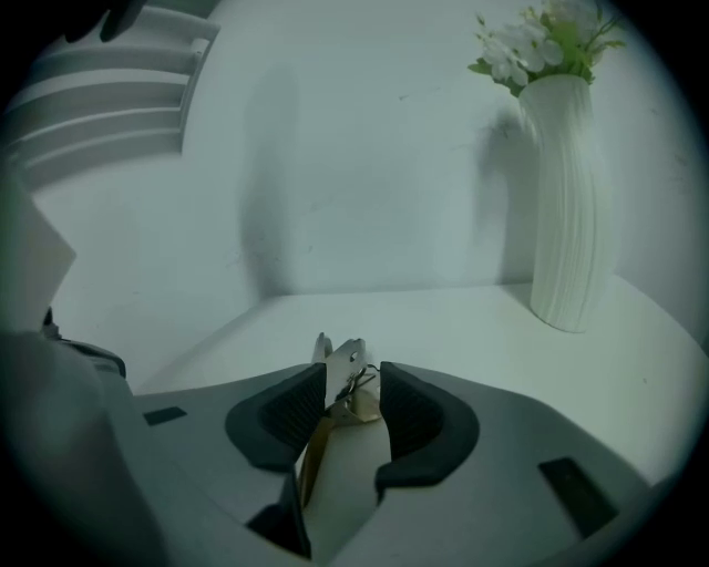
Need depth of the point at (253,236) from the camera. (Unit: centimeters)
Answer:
41.8 centimeters
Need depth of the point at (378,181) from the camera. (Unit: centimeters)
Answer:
23.5 centimeters
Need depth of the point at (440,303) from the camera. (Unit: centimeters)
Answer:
21.1 centimeters
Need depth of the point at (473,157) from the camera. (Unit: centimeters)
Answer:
16.5 centimeters
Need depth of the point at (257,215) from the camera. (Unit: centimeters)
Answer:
37.8 centimeters
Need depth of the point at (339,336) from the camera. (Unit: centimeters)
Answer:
21.5 centimeters
